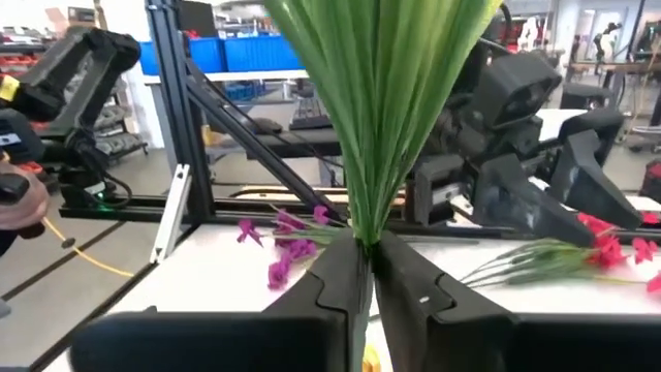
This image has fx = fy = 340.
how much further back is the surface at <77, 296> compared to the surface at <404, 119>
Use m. 1.53 m
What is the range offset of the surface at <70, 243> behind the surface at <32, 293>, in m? 0.41 m
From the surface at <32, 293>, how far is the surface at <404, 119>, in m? 2.23 m
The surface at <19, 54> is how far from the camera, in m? 2.66 m
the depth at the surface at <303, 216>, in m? 0.55 m
